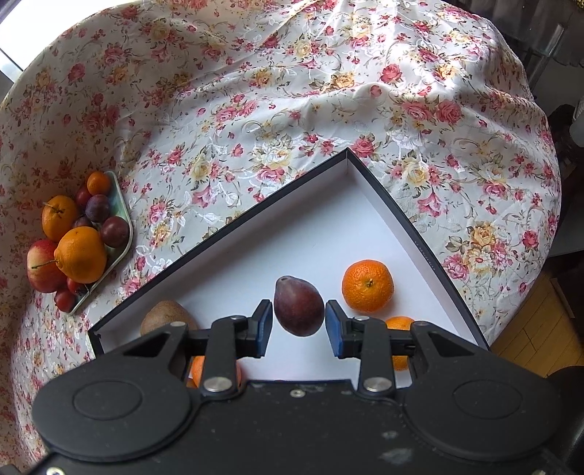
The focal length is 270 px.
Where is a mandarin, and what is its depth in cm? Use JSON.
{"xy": [368, 282], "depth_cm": 19.2}
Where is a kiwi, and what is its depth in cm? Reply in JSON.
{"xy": [165, 312], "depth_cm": 20.6}
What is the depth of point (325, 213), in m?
0.24
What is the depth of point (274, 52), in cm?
31.8
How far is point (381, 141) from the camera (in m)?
0.25
